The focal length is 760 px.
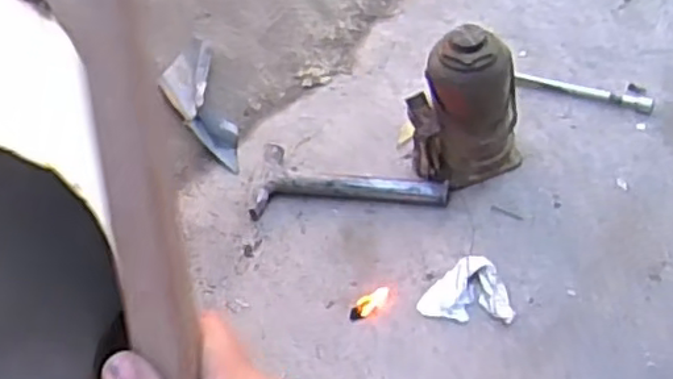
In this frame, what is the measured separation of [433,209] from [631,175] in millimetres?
281

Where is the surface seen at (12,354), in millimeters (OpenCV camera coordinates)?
(-296, 151, 716)

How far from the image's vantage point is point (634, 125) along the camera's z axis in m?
1.111

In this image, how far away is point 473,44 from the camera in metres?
0.940

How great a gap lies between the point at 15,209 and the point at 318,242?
0.492m

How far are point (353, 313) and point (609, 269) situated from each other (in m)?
0.333

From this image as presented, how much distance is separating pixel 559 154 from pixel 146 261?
858mm

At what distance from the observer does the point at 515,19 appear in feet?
4.211

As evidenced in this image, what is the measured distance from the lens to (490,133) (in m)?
1.024

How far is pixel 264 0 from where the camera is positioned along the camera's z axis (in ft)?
4.436

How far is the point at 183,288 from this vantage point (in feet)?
1.156

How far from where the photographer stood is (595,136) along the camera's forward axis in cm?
111.1

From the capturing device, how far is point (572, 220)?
1022 mm

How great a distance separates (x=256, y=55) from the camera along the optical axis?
129.1 centimetres

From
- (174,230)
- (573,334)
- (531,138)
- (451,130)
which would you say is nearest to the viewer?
(174,230)

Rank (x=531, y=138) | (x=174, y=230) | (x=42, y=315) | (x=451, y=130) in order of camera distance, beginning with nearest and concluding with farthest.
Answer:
(x=174, y=230), (x=42, y=315), (x=451, y=130), (x=531, y=138)

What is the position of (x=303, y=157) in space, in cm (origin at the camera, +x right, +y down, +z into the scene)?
(-5.0, -5.0, 117.4)

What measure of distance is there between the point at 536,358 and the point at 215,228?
485 millimetres

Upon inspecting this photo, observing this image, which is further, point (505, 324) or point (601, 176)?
point (601, 176)

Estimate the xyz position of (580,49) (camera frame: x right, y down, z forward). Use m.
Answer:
(0.397, -0.228, 1.212)

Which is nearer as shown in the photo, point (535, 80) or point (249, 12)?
point (535, 80)

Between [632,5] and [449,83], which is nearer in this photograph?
[449,83]

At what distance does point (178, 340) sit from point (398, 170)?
0.816 meters
